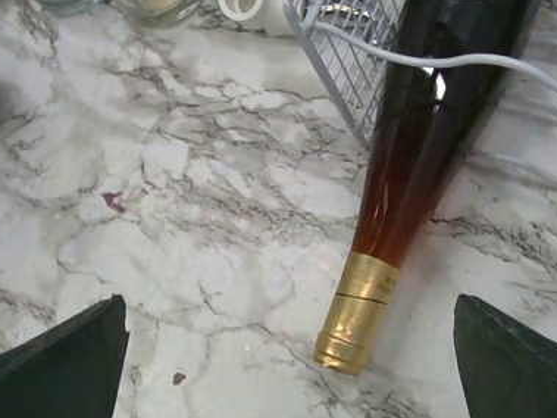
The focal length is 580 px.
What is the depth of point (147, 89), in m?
0.458
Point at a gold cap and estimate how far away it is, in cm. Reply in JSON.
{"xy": [366, 284], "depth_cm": 30.5}
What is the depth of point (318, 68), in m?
0.293
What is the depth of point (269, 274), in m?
0.377
